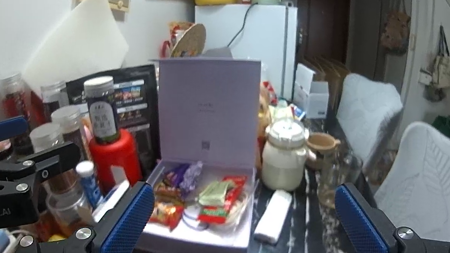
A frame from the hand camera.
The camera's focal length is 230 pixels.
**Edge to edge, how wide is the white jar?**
93 mm

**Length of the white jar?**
155 mm

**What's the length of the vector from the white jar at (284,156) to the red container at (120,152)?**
324 mm

